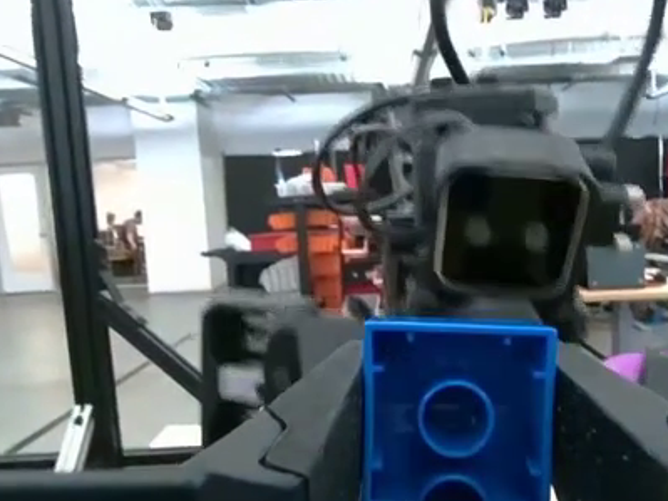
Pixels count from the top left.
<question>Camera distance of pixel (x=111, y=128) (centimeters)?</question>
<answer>493.3 cm</answer>
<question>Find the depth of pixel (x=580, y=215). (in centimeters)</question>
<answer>16.5 cm</answer>
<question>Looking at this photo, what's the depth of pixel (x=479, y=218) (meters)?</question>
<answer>0.173 m</answer>
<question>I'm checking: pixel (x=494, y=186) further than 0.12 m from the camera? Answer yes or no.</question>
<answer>yes</answer>
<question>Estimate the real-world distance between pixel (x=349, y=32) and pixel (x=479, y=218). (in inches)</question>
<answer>174.7 in</answer>
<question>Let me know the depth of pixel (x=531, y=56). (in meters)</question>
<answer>4.575 m</answer>
